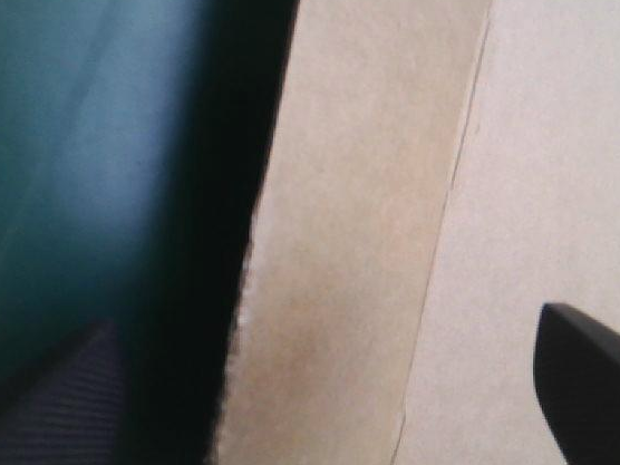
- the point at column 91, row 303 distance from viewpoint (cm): 14.5
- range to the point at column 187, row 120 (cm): 14.8
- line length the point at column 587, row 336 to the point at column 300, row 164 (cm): 6.6
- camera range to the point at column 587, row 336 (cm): 10.0
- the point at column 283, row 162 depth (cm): 11.9
